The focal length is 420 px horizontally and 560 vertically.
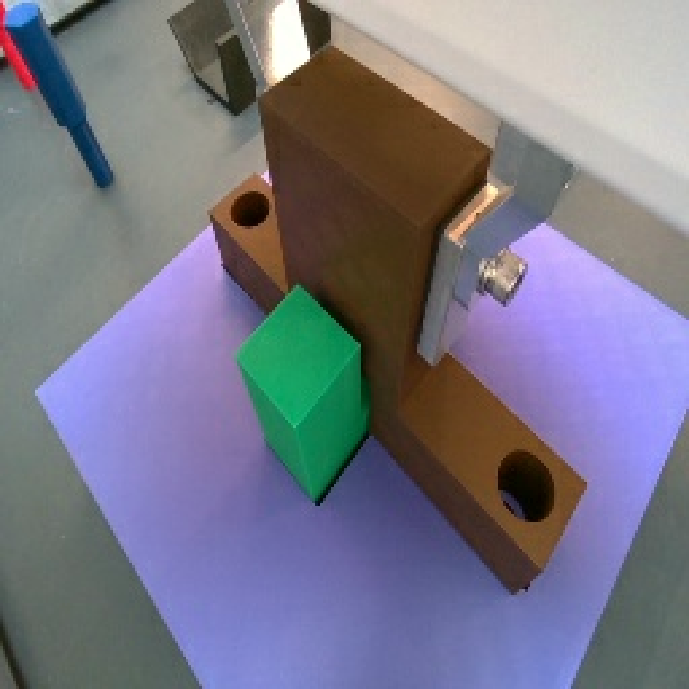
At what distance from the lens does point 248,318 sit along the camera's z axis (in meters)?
0.213

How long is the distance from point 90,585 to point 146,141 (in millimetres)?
272

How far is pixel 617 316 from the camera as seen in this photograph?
0.662 ft

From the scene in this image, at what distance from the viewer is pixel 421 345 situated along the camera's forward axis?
0.144 meters

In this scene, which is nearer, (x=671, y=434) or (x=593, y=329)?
(x=671, y=434)

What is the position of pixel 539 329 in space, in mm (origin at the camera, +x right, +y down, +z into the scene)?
(98, -6, 202)

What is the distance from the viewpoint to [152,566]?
0.167 metres

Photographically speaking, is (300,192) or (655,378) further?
(655,378)

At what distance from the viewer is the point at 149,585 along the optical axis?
164 mm

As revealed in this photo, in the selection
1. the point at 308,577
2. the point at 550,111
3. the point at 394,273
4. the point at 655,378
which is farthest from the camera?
the point at 655,378

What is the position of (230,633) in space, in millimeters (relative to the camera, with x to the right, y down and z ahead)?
(-40, 80, 156)

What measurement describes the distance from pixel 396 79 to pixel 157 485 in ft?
1.074

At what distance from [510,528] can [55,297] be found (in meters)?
0.311

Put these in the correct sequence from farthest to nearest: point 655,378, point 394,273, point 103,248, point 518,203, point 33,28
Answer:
1. point 103,248
2. point 33,28
3. point 655,378
4. point 394,273
5. point 518,203

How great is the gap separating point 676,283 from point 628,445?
0.495 feet

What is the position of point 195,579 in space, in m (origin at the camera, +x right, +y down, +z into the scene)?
(-0.055, 0.069, 0.165)

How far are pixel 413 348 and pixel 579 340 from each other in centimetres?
10.3

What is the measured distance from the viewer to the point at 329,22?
39.9 cm

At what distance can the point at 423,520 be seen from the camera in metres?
0.169

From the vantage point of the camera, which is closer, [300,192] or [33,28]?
[300,192]

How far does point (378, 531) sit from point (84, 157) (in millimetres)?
310

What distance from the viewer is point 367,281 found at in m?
0.136

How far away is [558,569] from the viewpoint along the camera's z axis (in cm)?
15.9
